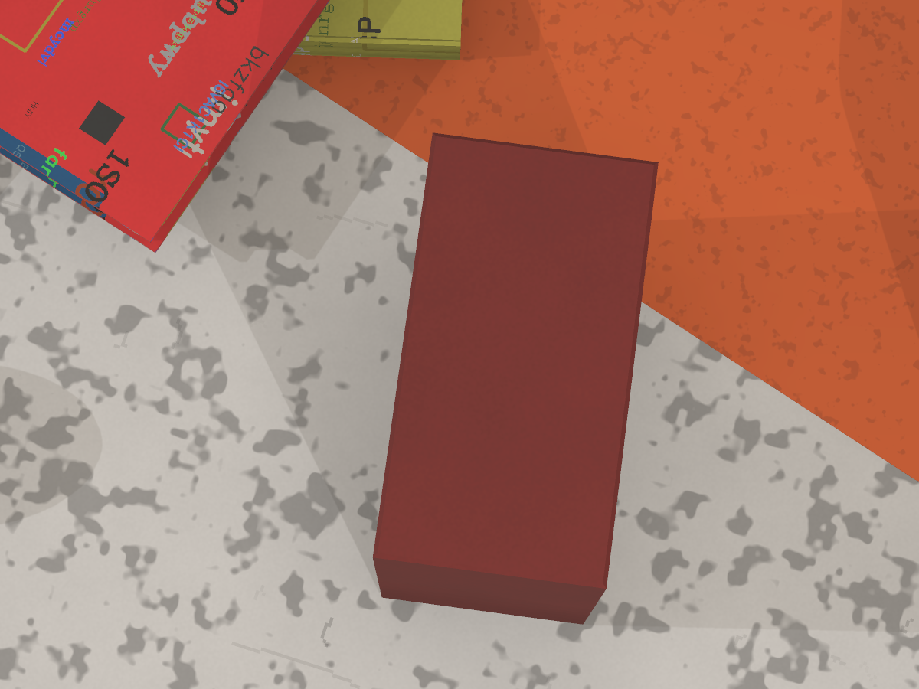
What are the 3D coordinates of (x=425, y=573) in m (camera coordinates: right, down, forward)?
(-0.006, 0.042, 0.454)

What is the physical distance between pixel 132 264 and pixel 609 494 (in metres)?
0.134

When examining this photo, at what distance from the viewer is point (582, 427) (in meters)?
0.444

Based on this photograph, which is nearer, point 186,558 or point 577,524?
point 577,524

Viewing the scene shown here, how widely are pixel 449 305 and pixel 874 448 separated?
11.6cm

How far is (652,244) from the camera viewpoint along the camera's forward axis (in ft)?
1.727

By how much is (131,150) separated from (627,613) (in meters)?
0.138

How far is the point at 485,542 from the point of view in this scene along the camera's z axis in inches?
17.30

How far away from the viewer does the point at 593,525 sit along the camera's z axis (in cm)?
44.0

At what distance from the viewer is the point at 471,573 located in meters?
0.444

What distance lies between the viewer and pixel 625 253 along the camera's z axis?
0.450 m

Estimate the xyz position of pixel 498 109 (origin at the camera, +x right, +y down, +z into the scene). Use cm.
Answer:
(0.8, -5.0, 53.2)

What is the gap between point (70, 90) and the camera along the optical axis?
0.511m

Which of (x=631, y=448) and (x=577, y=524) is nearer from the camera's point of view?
(x=577, y=524)

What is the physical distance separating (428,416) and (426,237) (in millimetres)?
33

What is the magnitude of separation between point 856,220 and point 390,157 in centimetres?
9.9

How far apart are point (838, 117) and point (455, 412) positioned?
134 millimetres

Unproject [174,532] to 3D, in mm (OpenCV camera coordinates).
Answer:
(-59, 39, 514)

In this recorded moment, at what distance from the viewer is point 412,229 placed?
20.74 inches

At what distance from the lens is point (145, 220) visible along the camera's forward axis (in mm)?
505
